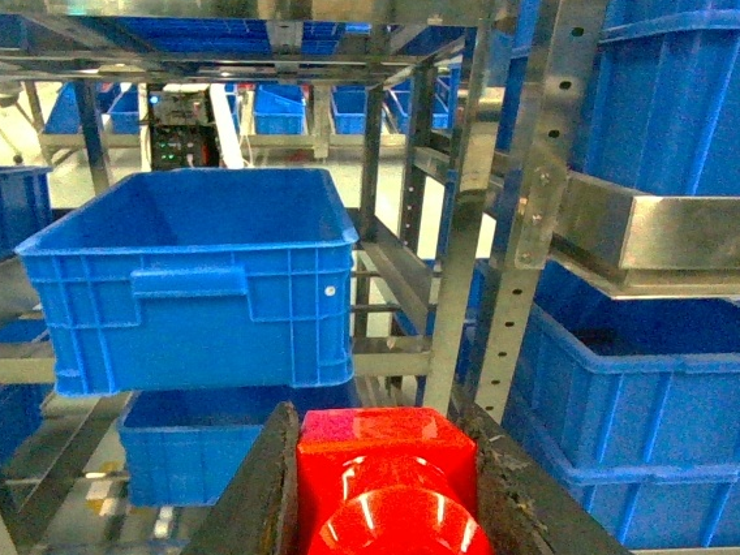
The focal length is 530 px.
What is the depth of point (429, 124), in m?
1.151
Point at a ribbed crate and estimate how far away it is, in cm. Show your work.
Pixel: (199, 284)
Edge pixels: (33, 286), (349, 275)
Span in the image = √((349 − 33)² + (286 − 275)²) = 316 px
Physical span ≈ 30.2 cm
Depth = focal length × physical span / span in the image = 530 × 30.2 / 316 = 50.7 cm
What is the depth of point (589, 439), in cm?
69.9
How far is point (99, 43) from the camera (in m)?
0.660
